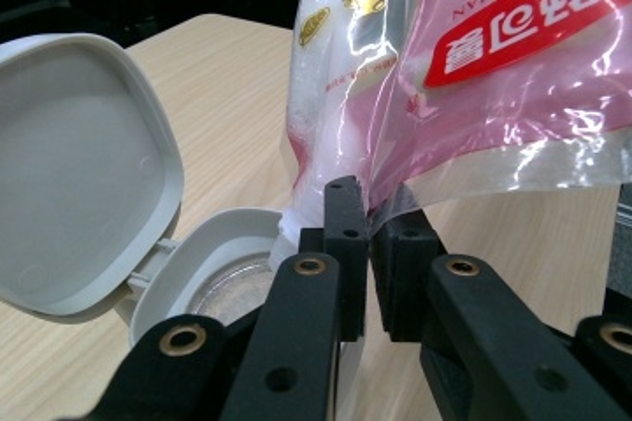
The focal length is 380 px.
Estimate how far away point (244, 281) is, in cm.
16.5
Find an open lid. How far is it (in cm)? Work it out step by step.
Pixel: (64, 165)
Edge pixels: (75, 34), (75, 323)
Apparent size = 323 - 34 = 289 px
Physical size ~ 8.8 cm
Depth = focal length * physical size / apparent size = 380 * 8.8 / 289 = 11.6 cm
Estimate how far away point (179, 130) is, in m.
0.378
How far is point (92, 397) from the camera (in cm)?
20.7
